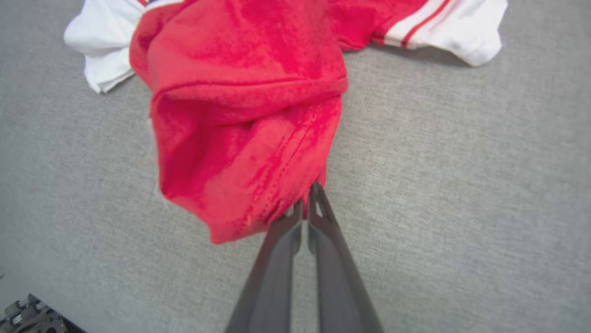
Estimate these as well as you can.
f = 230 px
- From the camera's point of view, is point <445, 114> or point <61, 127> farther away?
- Point <61, 127>
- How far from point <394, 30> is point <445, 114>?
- Roughly 6.0 centimetres
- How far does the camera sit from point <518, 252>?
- Roughly 11.7 centimetres
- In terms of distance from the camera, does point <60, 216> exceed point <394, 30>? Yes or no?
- Yes
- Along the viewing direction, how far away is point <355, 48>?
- Roughly 14.6 centimetres
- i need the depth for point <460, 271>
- Roughly 12.0 centimetres
